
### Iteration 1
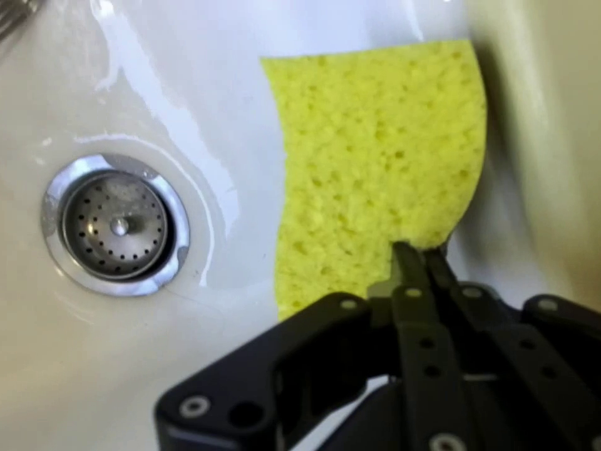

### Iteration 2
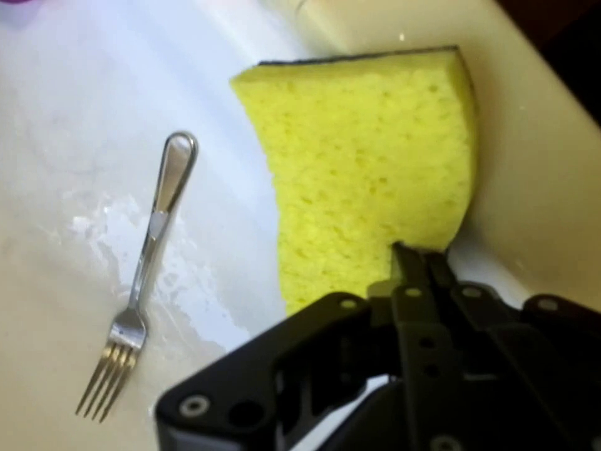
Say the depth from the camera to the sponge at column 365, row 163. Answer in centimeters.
The sponge at column 365, row 163 has a depth from the camera of 14.7 cm.
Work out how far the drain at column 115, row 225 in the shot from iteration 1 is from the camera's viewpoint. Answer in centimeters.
The camera depth at the drain at column 115, row 225 in the shot from iteration 1 is 36.0 cm.
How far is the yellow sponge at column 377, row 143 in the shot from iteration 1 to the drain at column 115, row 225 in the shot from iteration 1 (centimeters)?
In the real scene, the yellow sponge at column 377, row 143 in the shot from iteration 1 and the drain at column 115, row 225 in the shot from iteration 1 are separated by 25.5 cm, point to point.
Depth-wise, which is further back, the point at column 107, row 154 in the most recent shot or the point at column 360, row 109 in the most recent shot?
Of the point at column 107, row 154 in the most recent shot and the point at column 360, row 109 in the most recent shot, the more distant from the viewpoint is the point at column 107, row 154 in the most recent shot.
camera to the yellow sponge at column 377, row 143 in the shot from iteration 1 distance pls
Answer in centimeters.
The distance between the camera and the yellow sponge at column 377, row 143 in the shot from iteration 1 comes out to 17.2 cm.
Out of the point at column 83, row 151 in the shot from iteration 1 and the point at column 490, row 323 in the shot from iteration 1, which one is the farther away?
Between the point at column 83, row 151 in the shot from iteration 1 and the point at column 490, row 323 in the shot from iteration 1, the one lying at greater depth is the point at column 83, row 151 in the shot from iteration 1.
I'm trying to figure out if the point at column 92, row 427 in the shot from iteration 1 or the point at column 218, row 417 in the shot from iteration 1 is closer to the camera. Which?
In the comparison between the point at column 92, row 427 in the shot from iteration 1 and the point at column 218, row 417 in the shot from iteration 1, the closer to the camera is the point at column 218, row 417 in the shot from iteration 1.
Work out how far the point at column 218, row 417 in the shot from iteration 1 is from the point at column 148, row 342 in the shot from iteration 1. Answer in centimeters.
The vector from the point at column 218, row 417 in the shot from iteration 1 to the point at column 148, row 342 in the shot from iteration 1 has a length of 31.6 cm.
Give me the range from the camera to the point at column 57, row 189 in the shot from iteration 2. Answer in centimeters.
The point at column 57, row 189 in the shot from iteration 2 sits 35.6 cm from the camera.
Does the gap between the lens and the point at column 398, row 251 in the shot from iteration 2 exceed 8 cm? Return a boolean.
True
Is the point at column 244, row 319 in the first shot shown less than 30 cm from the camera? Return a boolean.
False
